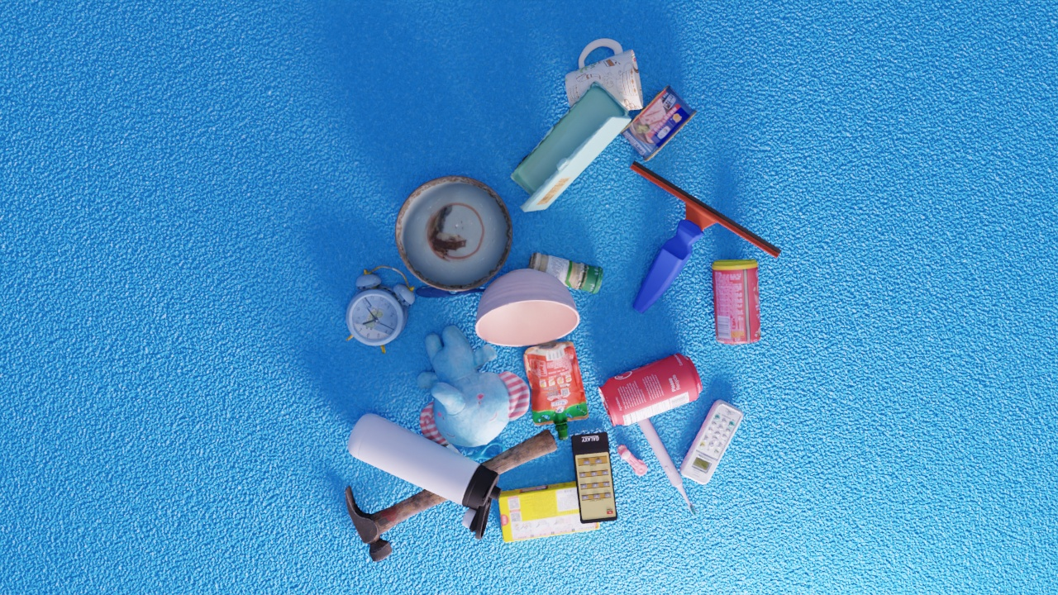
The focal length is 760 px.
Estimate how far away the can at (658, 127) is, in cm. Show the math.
Edge pixels: (682, 98), (634, 148)
Actual size ≈ 10.0 cm
Apparent size = √((682 - 634)² + (148 - 98)²) = 69 px
Distance from the camera = focal length · actual size / apparent size = 760 · 10.0 / 69 = 110.1 cm
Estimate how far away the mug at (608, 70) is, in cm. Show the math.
Edge pixels: (564, 79), (640, 79)
Actual size ≈ 10.7 cm
Apparent size = 640 - 564 = 76 px
Distance from the camera = focal length · actual size / apparent size = 760 · 10.7 / 76 = 107.0 cm
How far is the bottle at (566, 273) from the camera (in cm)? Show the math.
Edge pixels: (529, 263), (601, 281)
Actual size ≈ 11.1 cm
Apparent size = √((601 - 529)² + (281 - 263)²) = 74 px
Distance from the camera = focal length · actual size / apparent size = 760 · 11.1 / 74 = 114.0 cm
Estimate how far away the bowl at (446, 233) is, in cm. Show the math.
Edge pixels: (394, 233), (512, 233)
Actual size ≈ 16.7 cm
Apparent size = 512 - 394 = 118 px
Distance from the camera = focal length · actual size / apparent size = 760 · 16.7 / 118 = 107.6 cm
